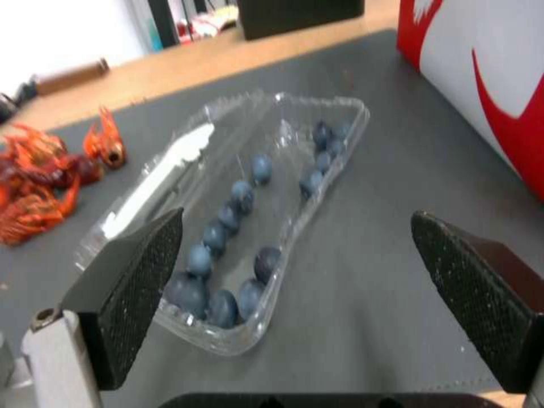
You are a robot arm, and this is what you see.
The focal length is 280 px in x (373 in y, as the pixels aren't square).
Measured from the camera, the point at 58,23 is 0.561 metres away.
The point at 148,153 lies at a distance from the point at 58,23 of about 0.434 metres.
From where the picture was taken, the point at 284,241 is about 0.208 metres away.
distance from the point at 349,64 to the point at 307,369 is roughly 0.322 metres
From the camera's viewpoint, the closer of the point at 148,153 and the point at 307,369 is the point at 307,369.
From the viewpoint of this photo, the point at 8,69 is 0.611 metres away.
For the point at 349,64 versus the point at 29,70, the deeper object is the point at 29,70.
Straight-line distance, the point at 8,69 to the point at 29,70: 0.048 metres.
